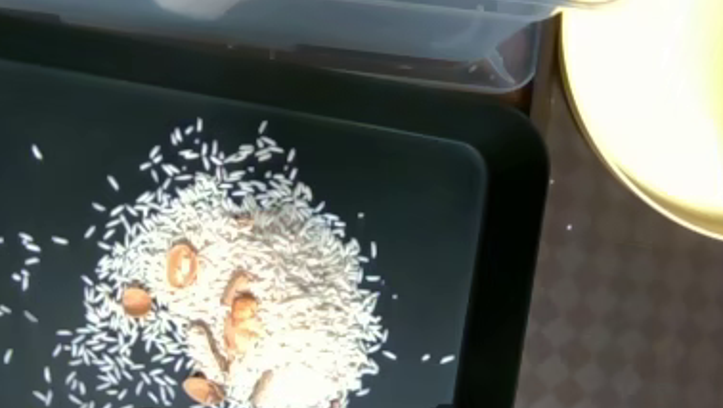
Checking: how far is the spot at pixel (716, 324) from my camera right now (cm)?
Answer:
Maybe 30.6 cm.
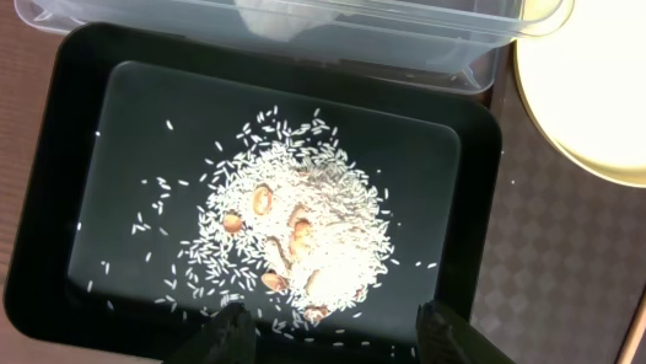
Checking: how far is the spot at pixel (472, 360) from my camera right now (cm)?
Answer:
Maybe 6.3 cm.
